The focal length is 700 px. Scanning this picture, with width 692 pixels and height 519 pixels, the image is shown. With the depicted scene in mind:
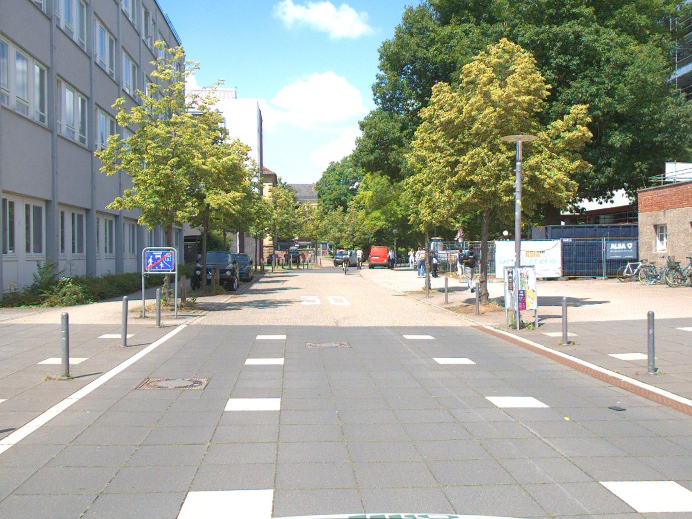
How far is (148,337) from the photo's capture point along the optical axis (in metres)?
12.9

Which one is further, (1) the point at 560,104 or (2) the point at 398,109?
(2) the point at 398,109

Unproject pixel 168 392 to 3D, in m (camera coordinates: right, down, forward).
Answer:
(-1.98, 1.41, 7.88)

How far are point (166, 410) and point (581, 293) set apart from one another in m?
20.4

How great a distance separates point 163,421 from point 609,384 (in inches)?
209

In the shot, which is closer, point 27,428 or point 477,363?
point 27,428

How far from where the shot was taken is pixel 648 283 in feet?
98.0

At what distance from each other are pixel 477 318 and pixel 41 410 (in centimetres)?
1173

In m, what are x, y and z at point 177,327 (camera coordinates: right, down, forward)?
(-3.45, 1.33, 14.42)

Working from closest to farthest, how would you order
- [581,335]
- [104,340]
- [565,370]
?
[565,370] → [104,340] → [581,335]

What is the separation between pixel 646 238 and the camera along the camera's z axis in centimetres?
3181

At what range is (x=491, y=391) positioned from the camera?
8.04 metres

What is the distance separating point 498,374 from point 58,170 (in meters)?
19.7

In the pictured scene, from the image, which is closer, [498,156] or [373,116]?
[498,156]

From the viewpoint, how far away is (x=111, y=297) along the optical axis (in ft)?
76.6

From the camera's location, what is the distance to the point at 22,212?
21.9 metres

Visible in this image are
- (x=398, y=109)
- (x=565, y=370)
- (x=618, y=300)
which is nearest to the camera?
(x=565, y=370)

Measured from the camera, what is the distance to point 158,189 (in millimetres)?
17130

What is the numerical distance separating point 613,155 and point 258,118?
4675 cm

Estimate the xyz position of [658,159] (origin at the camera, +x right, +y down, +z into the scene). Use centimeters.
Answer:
(1679, -511, 3704)

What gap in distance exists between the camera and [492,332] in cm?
1420

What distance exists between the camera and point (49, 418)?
6514 millimetres

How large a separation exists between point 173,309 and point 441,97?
8.84 meters
